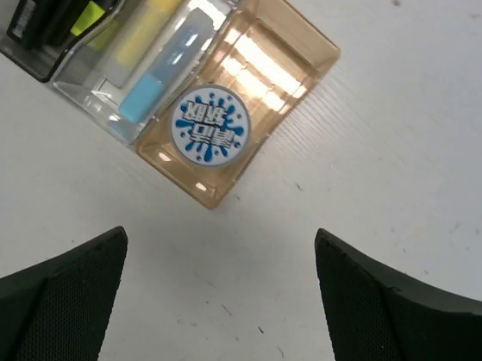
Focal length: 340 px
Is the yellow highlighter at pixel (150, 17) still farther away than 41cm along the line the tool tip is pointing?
No.
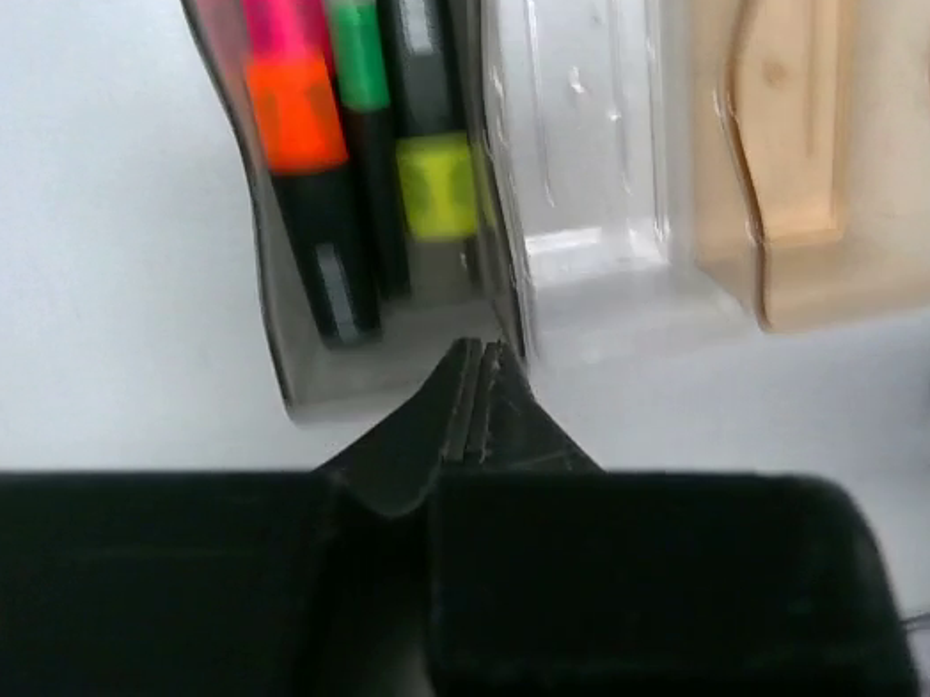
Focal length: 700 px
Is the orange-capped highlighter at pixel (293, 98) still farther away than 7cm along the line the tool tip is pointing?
Yes.
